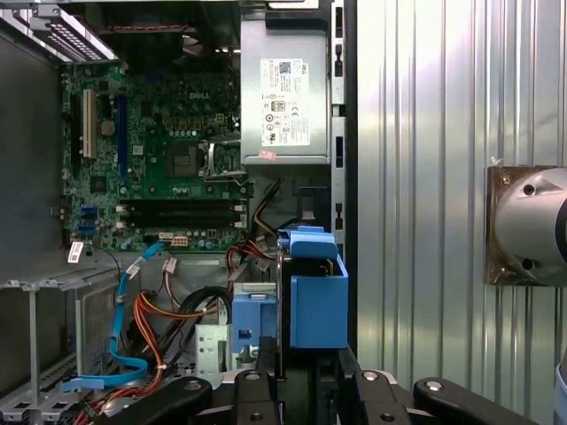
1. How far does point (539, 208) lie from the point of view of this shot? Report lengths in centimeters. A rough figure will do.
40 centimetres.
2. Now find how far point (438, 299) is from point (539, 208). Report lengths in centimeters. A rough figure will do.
16 centimetres.
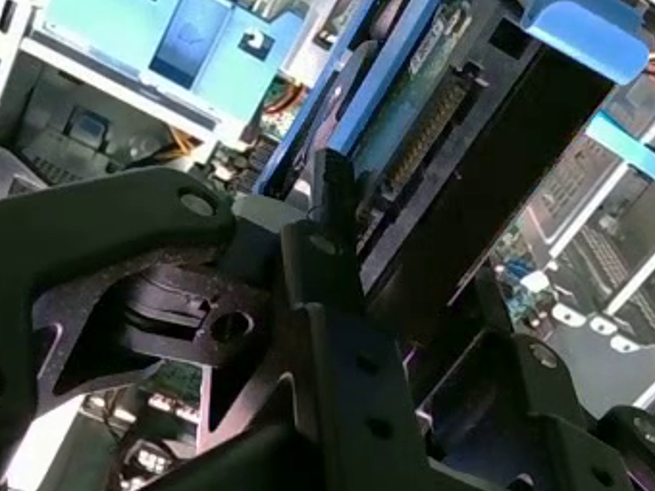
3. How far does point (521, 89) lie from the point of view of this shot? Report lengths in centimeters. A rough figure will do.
12 centimetres.
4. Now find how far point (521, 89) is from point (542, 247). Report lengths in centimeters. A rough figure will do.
25 centimetres.
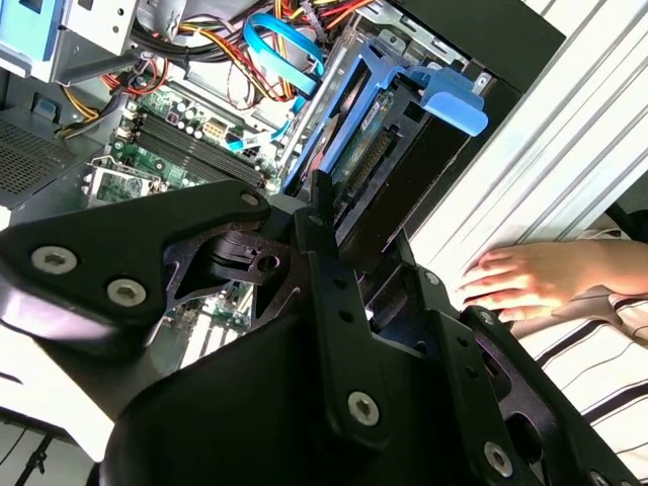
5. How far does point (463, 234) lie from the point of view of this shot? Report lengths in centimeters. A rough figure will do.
49 centimetres.
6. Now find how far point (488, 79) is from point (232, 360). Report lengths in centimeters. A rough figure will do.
24 centimetres.
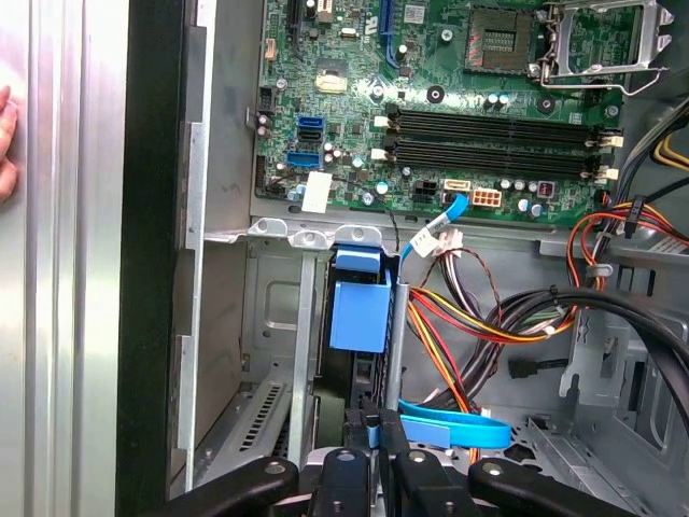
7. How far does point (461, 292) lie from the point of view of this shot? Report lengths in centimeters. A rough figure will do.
28 centimetres.
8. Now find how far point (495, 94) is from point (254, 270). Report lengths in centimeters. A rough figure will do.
21 centimetres.
